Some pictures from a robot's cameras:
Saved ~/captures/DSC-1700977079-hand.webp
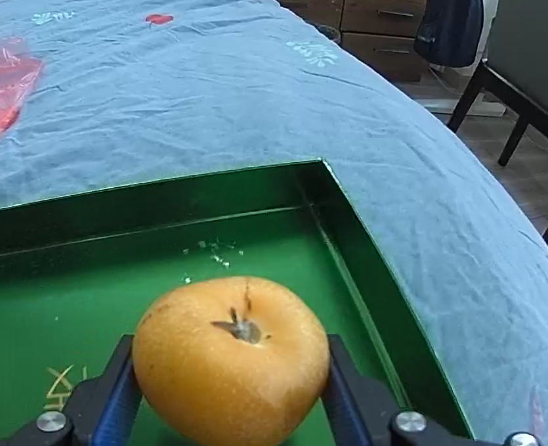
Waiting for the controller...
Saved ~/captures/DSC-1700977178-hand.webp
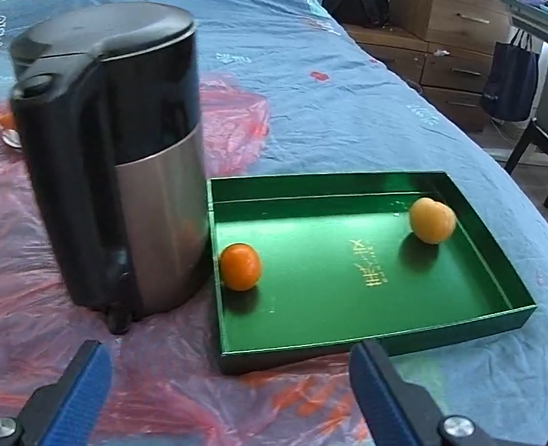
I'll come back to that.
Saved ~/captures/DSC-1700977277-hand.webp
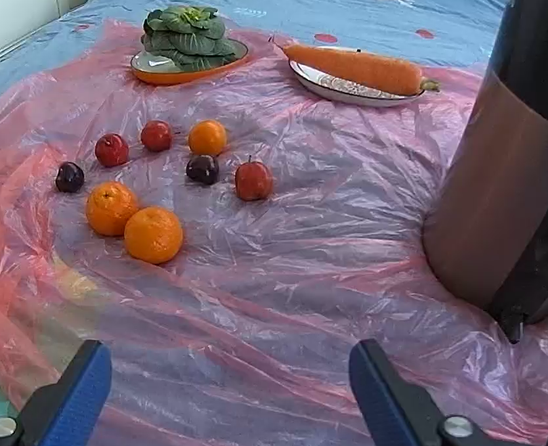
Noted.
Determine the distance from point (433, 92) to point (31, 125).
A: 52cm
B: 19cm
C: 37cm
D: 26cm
A
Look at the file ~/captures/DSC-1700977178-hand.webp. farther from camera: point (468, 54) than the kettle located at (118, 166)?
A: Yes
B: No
A
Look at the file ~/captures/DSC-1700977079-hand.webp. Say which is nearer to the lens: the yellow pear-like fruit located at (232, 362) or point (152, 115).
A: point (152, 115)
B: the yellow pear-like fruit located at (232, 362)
B
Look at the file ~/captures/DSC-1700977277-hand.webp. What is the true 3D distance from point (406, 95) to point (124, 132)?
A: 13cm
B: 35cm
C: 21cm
B
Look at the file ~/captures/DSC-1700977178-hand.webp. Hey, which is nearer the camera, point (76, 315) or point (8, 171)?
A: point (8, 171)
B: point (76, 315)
B
